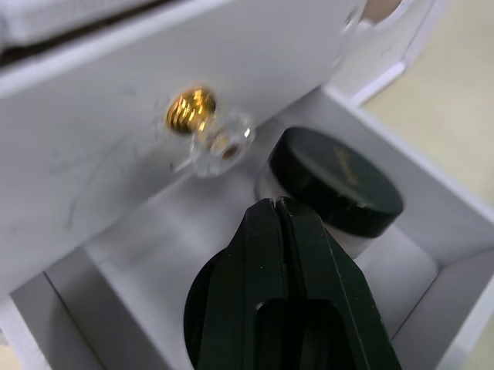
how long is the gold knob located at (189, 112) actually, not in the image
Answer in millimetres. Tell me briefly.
It's about 14 mm long.
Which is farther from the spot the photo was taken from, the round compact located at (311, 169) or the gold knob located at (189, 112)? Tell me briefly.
Looks like the round compact.
